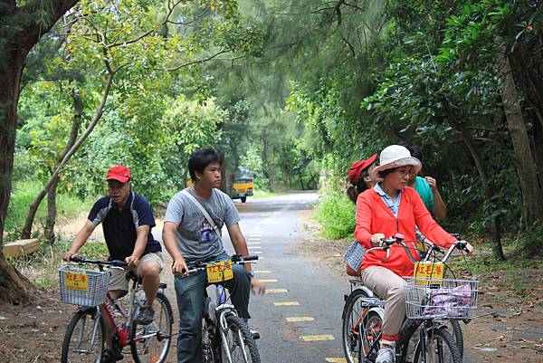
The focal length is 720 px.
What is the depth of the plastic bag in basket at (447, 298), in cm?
418.4
